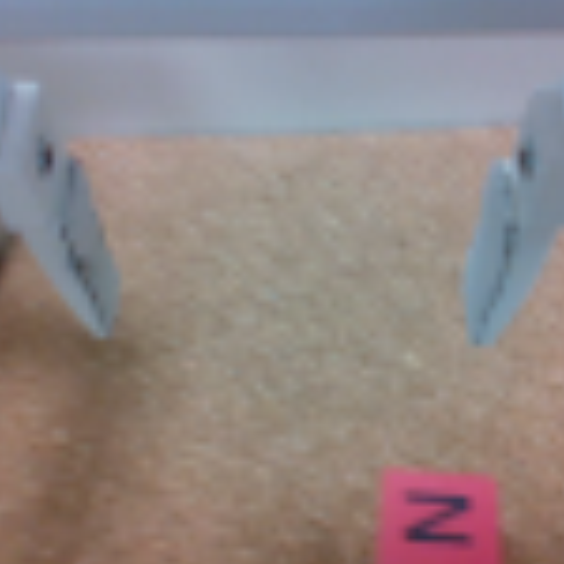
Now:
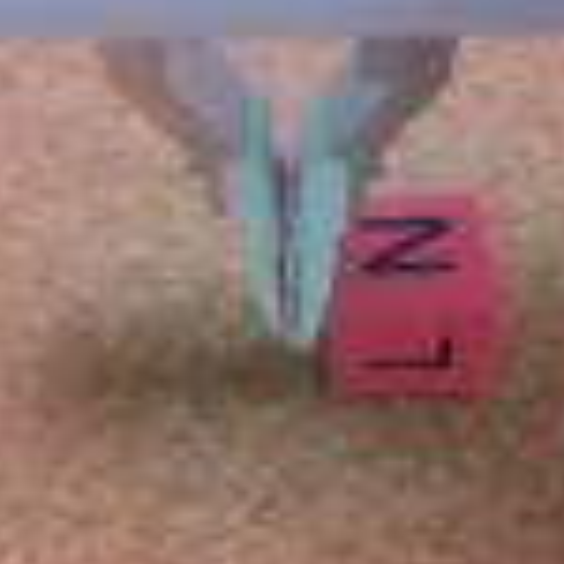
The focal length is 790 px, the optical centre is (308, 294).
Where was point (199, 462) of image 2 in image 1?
out of view
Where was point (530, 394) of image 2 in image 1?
out of view
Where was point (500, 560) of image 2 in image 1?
out of view
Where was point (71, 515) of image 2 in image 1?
out of view
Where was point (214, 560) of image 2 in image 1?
out of view
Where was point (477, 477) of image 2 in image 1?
out of view
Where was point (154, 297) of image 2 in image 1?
[366, 521]
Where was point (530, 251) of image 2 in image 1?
out of view
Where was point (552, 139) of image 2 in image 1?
out of view
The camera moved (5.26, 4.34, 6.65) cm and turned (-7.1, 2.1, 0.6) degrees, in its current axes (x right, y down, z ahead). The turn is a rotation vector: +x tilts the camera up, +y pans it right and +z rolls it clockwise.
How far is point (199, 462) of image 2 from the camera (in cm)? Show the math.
In image 1: out of view, so can't triangulate
Depth by eye ≈ 18.6 cm
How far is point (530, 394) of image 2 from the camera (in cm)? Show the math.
In image 1: out of view, so can't triangulate
Depth by eye ≈ 18.9 cm
